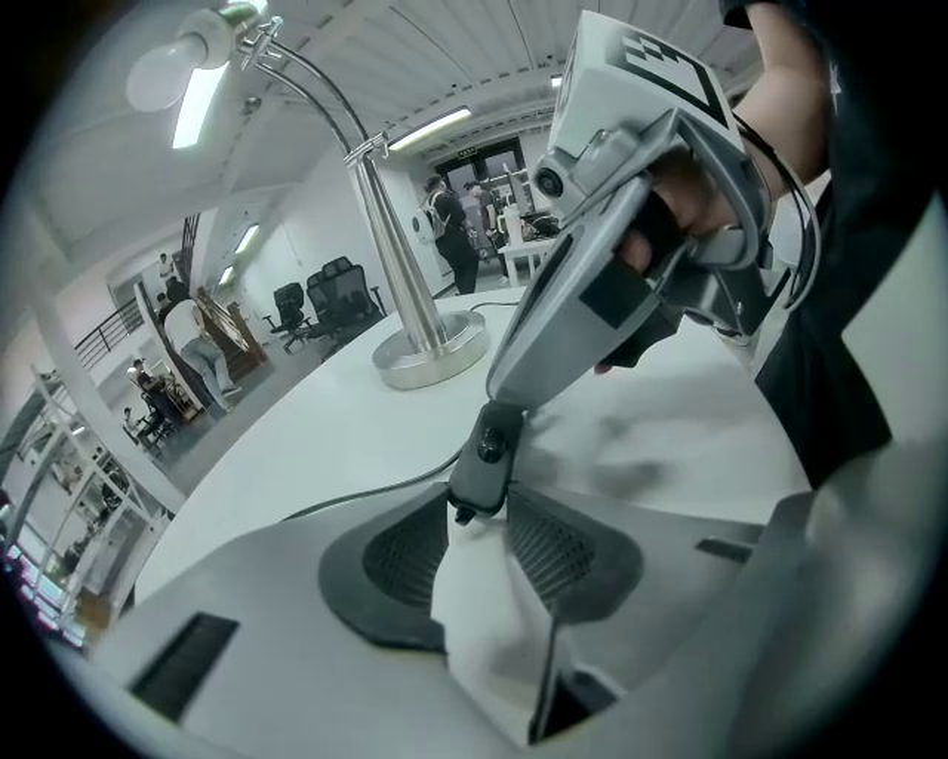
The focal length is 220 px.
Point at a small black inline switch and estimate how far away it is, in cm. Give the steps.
Position in the image: (482, 463)
Endpoints: (460, 455), (511, 470)
Apparent size = √((511 − 460)² + (470 − 455)²) = 53 px
Physical size ≈ 2.5 cm
Depth = focal length × physical size / apparent size = 220 × 2.5 / 53 = 10.4 cm
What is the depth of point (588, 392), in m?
0.165
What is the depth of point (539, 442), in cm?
14.0
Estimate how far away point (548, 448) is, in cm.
13.4
